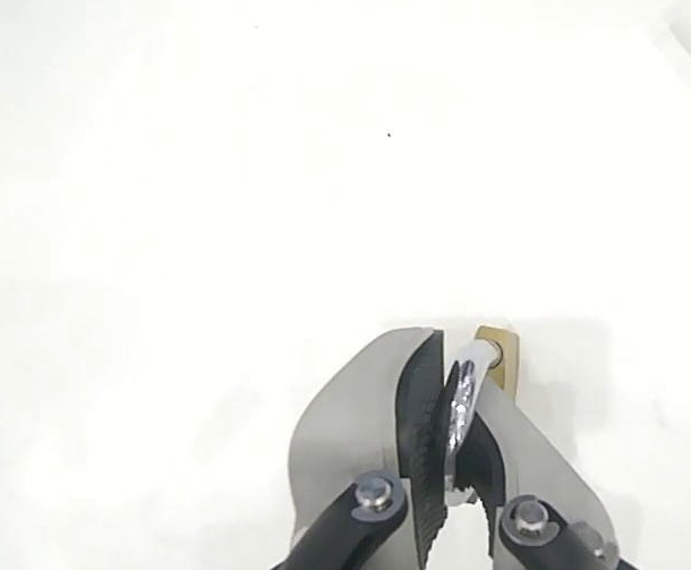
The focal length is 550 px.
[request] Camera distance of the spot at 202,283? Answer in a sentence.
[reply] It's roughly 180 mm from the lens.
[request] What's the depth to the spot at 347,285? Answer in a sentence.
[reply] It's roughly 169 mm from the lens.
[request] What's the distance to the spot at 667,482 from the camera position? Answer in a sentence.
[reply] I'd say 140 mm.
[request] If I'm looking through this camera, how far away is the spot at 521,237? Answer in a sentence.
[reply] The spot at 521,237 sits about 158 mm away.
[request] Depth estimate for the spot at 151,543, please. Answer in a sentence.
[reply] That's 178 mm.
